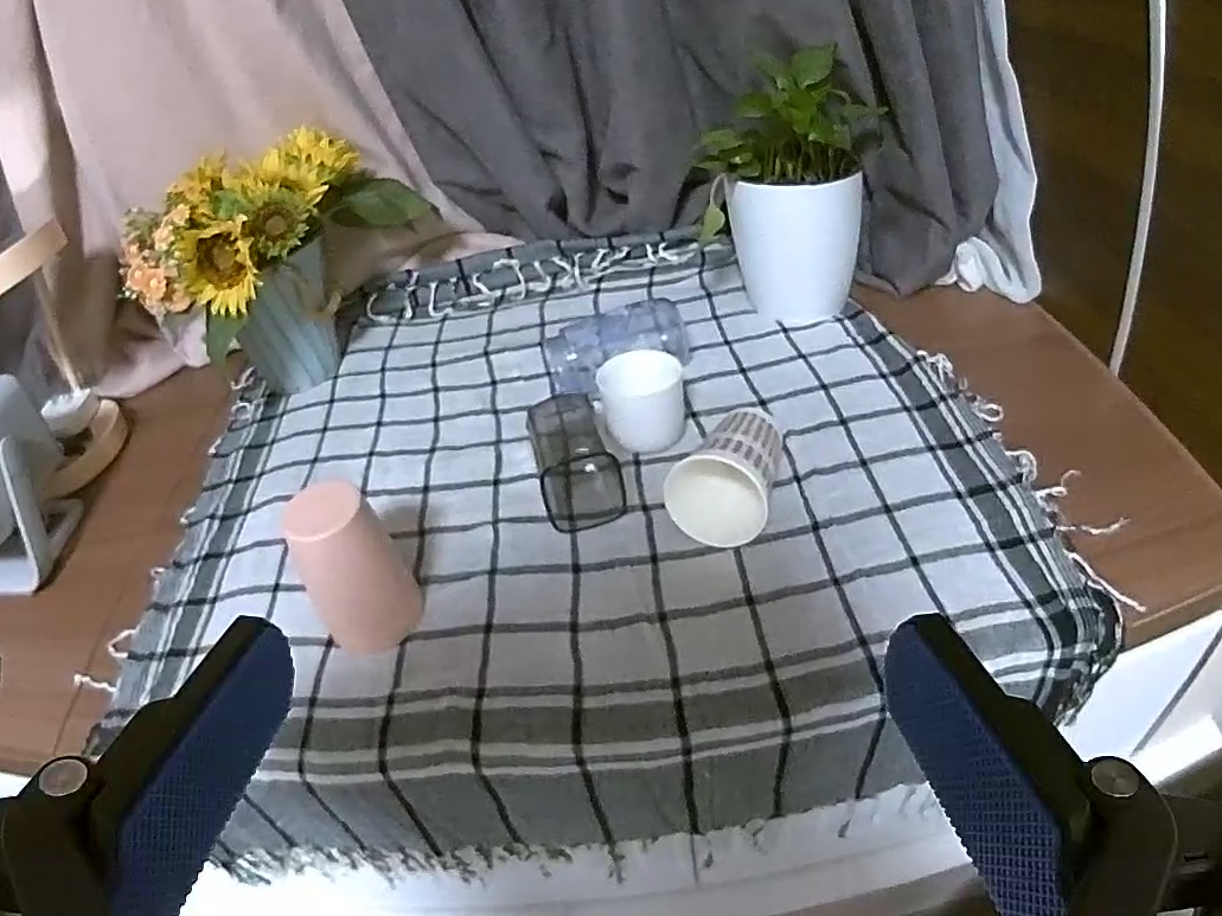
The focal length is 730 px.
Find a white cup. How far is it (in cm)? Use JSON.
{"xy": [638, 386], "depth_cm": 57.5}
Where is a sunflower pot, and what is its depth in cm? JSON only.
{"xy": [289, 333], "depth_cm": 73.7}
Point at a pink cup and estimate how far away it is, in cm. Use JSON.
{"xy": [369, 601], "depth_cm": 44.9}
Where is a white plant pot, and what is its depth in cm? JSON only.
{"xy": [797, 237], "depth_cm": 66.0}
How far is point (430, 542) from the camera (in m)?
0.549
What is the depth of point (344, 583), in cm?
43.7
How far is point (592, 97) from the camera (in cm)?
77.3
